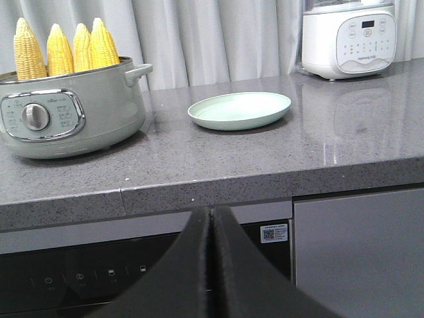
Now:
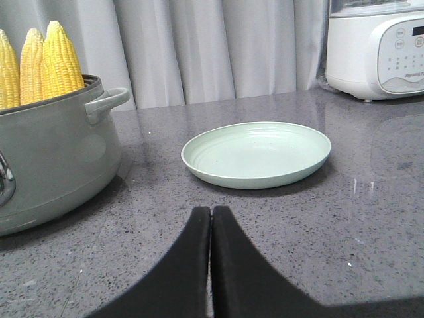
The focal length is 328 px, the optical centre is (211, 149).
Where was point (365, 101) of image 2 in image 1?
[330, 80]
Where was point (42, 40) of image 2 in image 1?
[87, 32]
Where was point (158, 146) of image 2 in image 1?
[169, 112]
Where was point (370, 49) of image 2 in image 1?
[331, 38]
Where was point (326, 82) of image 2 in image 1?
[303, 67]
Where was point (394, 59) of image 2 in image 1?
[349, 46]
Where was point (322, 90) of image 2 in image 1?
[300, 74]
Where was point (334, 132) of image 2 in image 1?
[300, 100]
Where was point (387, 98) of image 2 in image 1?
[345, 77]
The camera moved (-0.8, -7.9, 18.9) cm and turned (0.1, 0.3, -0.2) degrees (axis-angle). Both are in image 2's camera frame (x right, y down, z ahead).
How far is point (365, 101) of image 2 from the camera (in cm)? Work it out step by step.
Same point in image 1: (330, 80)
Lens distortion: small
With the camera's turn undone = (330, 80) rotated by (-0.1, -0.3, 0.2) degrees = (328, 81)
Shift in x = 328 - 365 = -37 px
Pixels from centre = 328 - 211 = 117 px
Depth = (focal length * move right - pixels from centre * move ahead) / shift = (328 * (-0.8) - 117 * 18.9) / (-37) = (-262.4 - 2211.3) / (-37) = -2473.7 / (-37) = 66.9 cm
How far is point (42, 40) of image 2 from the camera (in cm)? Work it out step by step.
Same point in image 1: (87, 32)
Lens distortion: small
With the camera's turn undone = (87, 32) rotated by (-0.1, -0.3, 0.2) degrees = (86, 32)
Shift in x = 86 - 42 = 44 px
Pixels from centre = 86 - 211 = -125 px
Depth = (focal length * move right - pixels from centre * move ahead) / shift = (328 * (-0.8) - (-125) * 18.9) / 44 = (-262.4 - (-2362.5)) / 44 = 2100.1 / 44 = 47.7 cm
